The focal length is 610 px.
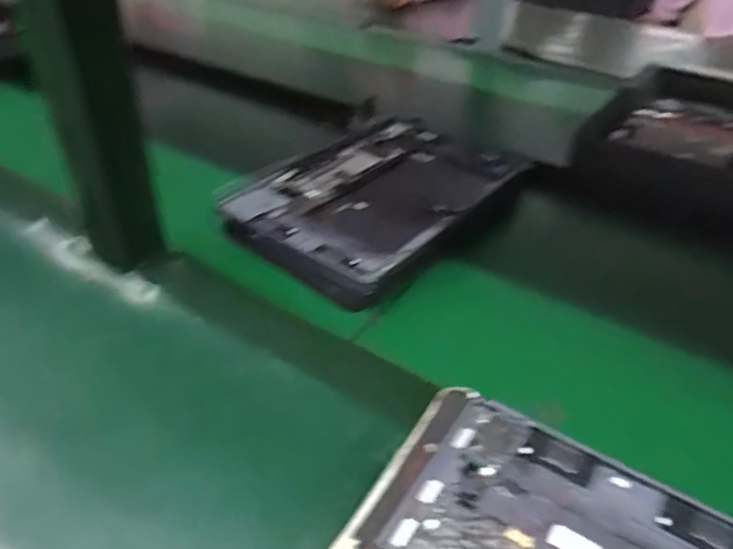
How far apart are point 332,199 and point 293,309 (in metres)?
0.131

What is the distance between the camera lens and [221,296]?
0.445 m

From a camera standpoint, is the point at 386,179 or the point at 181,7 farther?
the point at 181,7

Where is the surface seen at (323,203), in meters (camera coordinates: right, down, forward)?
(-0.037, -0.061, 0.528)

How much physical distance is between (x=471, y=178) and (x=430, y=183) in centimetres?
4.3

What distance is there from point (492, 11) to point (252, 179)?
1.803 ft

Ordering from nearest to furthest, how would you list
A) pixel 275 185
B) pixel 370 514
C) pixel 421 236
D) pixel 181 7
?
pixel 370 514 < pixel 421 236 < pixel 275 185 < pixel 181 7

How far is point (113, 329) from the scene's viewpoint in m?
0.412

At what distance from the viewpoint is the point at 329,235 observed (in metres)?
0.487

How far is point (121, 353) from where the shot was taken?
0.395 meters

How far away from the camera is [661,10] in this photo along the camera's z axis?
2.292 metres

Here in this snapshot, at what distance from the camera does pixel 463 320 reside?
17.52 inches

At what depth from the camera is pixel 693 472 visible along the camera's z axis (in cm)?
40.1

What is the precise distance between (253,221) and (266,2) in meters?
0.859

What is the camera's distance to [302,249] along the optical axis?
47.0cm

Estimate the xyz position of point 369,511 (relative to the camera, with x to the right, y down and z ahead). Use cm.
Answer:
(0.1, 11.4, 29.5)

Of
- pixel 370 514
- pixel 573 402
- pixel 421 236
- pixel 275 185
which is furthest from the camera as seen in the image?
pixel 275 185

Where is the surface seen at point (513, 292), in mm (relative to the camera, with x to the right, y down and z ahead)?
(108, 13, 449)

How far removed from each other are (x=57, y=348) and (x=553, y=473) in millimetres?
317

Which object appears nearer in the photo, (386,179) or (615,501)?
(615,501)

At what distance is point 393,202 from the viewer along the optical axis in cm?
53.4

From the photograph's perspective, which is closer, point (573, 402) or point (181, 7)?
point (573, 402)

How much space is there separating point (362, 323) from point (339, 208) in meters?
0.124
